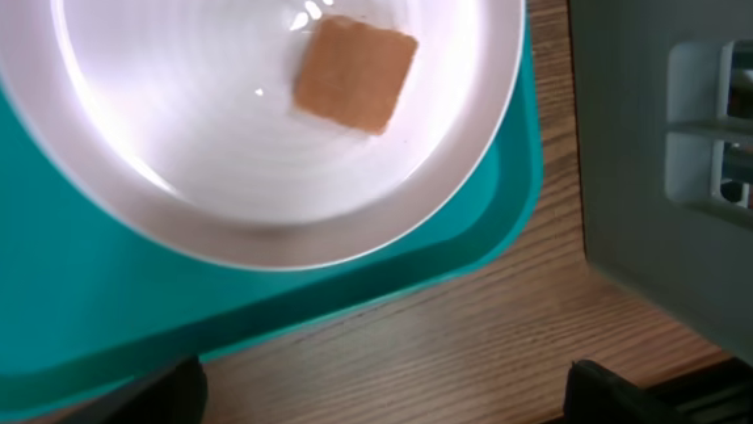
From the tips of the fingers, how far forward along the approach axis is the teal tray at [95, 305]? Use centimeters. Answer: roughly 8.9 cm
From the tips of the fingers, how far forward along the approach axis is the pale plate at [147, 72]? Use centimeters. Answer: roughly 10.2 cm
The pale plate is on the left or the right of the end effector? Answer: left
In the image, to point at the pale plate, up or down for the end effector? Answer: up
